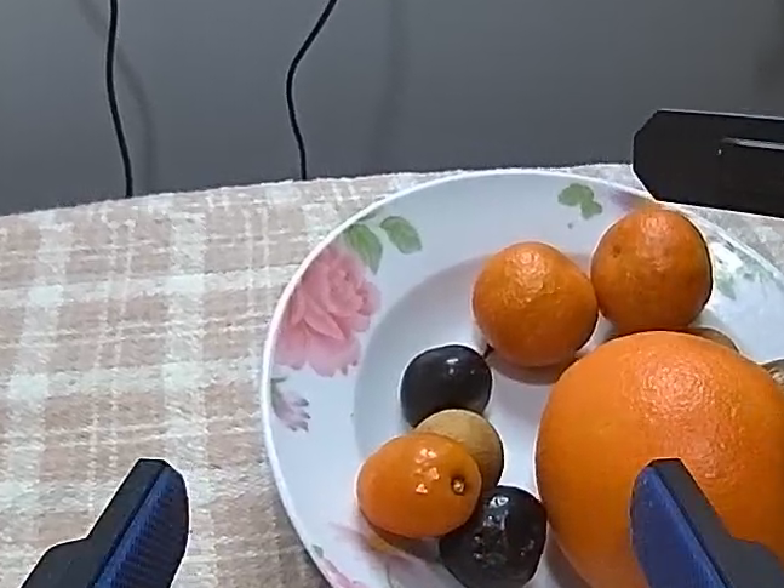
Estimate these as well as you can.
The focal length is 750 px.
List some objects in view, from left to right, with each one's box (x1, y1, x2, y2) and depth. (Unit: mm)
dark purple grape: [400, 344, 493, 427]; 199 mm
green olive fruit: [417, 409, 505, 489]; 181 mm
large orange fruit: [473, 241, 599, 369]; 211 mm
large orange fruit: [590, 204, 713, 333]; 212 mm

